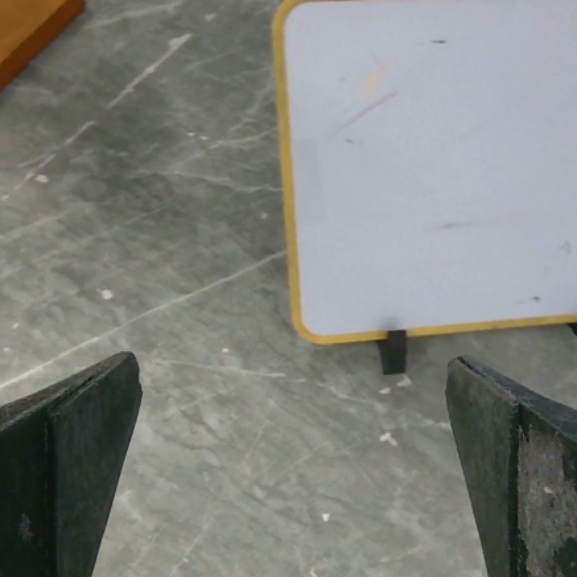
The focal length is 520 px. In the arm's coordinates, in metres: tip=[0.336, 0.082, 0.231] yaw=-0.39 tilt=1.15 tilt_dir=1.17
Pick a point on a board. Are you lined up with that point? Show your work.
Board: at (503, 157)
Going straight down, the gripper lands at: (298, 410)
Gap right in the image ≈ 0.124 m
Gap up in the image ≈ 0.150 m
Image right, in the arm's axes = (cos(yaw), sin(yaw)) = (cos(-0.39), sin(-0.39)) = (0.925, -0.380)
Image up, in the arm's axes = (-sin(yaw), cos(yaw)) = (0.380, 0.925)
Move = gap right * image right + gap up * image up = 0.124 * (0.925, -0.380) + 0.150 * (0.380, 0.925) = (0.172, 0.092) m
New position = tip + move = (0.336, 0.082) + (0.172, 0.092) = (0.508, 0.174) m
Distance to move = sqrt(0.172^2 + 0.092^2) = 0.195 m
Lined up (within 0.02 m)? 0.195 >= 0.02, so no
